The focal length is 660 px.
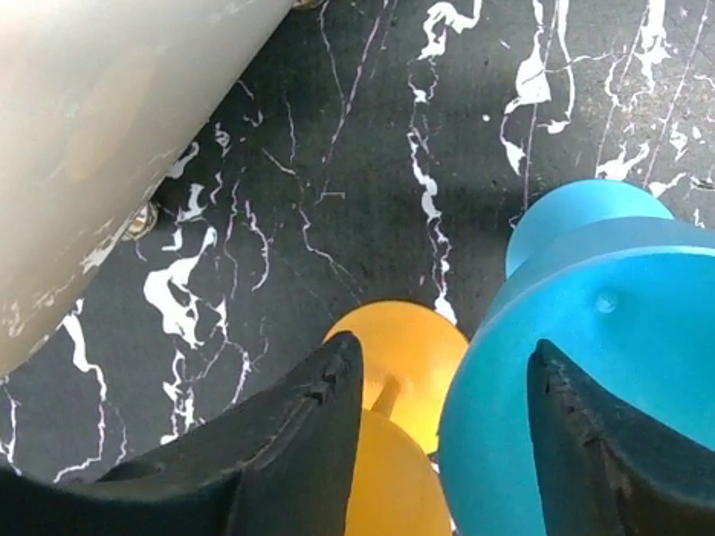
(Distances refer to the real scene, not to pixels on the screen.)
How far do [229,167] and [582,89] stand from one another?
153 millimetres

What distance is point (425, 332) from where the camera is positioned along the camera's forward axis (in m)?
0.289

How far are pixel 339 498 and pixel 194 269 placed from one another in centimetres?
20.4

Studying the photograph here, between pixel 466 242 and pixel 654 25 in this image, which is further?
pixel 466 242

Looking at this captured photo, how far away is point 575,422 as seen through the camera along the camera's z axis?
95 mm

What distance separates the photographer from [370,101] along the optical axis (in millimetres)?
275

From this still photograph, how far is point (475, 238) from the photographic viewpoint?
0.905 ft

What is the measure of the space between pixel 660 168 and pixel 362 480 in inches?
6.87

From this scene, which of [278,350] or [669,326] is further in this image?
[278,350]

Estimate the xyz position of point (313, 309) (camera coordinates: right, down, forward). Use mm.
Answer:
(-19, 19, 303)

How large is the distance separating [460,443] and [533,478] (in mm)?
22

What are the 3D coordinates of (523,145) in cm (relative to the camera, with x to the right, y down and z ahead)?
(6.7, -5.0, 26.2)

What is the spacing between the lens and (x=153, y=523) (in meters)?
0.051

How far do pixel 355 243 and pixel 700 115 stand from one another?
150 mm

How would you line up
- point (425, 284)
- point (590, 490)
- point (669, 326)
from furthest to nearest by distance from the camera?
point (425, 284) → point (669, 326) → point (590, 490)

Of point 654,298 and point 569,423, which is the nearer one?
point 569,423

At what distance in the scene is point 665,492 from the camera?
0.060 meters

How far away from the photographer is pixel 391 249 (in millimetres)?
287

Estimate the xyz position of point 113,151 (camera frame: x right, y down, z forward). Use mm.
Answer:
(-59, -28, 171)

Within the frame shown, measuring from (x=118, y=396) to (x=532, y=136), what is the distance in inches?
9.18

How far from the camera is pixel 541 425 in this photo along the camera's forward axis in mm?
123

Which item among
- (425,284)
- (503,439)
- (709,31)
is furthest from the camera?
(425,284)

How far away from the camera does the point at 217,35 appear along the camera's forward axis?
0.172m
